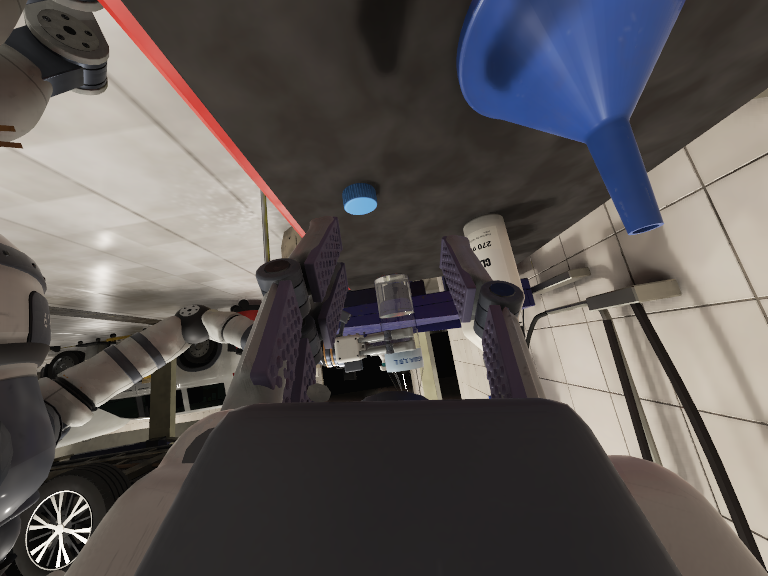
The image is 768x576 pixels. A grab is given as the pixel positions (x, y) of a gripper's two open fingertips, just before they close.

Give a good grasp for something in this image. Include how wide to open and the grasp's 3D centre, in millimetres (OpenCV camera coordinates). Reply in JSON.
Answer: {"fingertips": [[332, 198], [385, 191]], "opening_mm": 54, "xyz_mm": [-25, -94, 274]}

